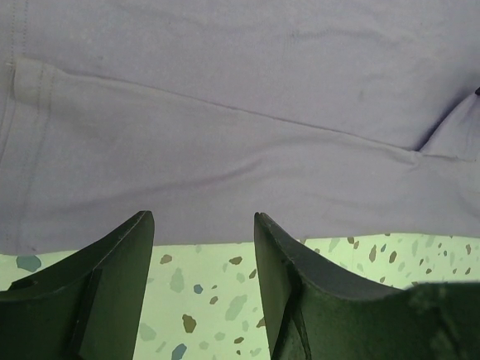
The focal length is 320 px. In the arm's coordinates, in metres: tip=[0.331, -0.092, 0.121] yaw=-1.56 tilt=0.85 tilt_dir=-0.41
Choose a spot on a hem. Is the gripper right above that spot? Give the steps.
Hem: pixel (199, 203)
Going straight down, the gripper lands at: (145, 184)
Gap right in the picture ~ 0.045 m
Gap up in the picture ~ -0.018 m
Picture right, in the arm's axes = (cos(yaw), sin(yaw)) = (cos(-1.56), sin(-1.56)) = (0.011, -1.000)
Picture up, in the arm's axes = (-sin(yaw), cos(yaw)) = (1.000, 0.011)
Move = gap right * picture right + gap up * picture up = 0.045 * (0.011, -1.000) + (-0.018) * (1.000, 0.011) = (-0.018, -0.045) m
New position = tip + move = (0.331, -0.092) + (-0.018, -0.045) = (0.313, -0.137) m
Length of the move = sqrt((-0.018)**2 + (-0.045)**2) = 0.048 m
Lined up (within 0.02 m)? 0.048 >= 0.02, so no
